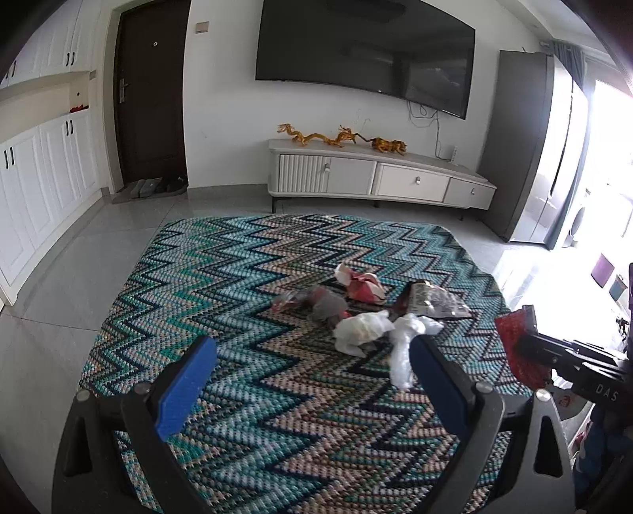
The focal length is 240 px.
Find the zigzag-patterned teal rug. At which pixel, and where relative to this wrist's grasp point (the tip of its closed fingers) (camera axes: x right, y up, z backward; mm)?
(245, 285), offset (-85, 11, -170)

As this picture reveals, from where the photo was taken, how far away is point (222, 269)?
1.046 feet

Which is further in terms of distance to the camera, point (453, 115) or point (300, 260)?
point (453, 115)

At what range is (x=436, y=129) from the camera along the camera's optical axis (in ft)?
4.92

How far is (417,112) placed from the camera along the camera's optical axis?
1.41 m

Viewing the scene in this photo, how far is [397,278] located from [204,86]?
1.59 metres

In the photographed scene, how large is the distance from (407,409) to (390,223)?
0.35m

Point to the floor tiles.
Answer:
(526, 277)

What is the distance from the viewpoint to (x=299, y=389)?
0.20 m

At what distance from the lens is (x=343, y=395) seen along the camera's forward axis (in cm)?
20.1

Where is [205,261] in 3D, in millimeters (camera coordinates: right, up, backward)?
(-157, 7, -328)

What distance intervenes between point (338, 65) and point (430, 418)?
65.91 inches

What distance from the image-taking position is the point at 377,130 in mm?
1474

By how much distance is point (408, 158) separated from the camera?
56.26 inches

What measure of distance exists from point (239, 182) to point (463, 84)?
1.89 meters

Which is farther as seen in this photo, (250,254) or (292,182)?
(292,182)

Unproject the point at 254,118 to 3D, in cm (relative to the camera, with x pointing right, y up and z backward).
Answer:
(-37.3, 93.4, -130.0)

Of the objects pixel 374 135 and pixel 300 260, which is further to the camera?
pixel 374 135

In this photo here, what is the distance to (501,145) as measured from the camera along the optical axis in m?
1.42
